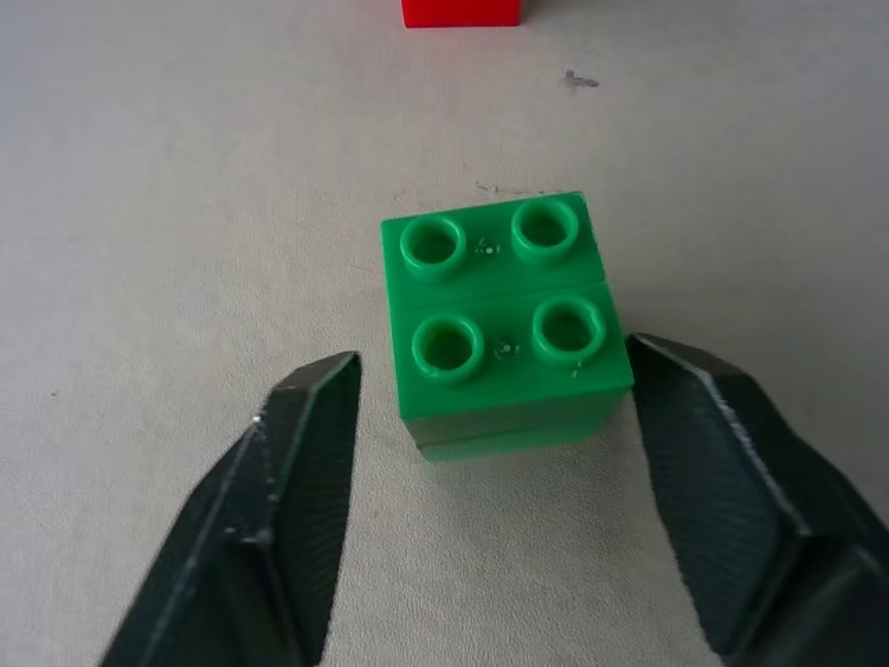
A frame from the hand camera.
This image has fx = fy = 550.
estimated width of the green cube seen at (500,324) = 34 mm
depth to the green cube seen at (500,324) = 82 mm
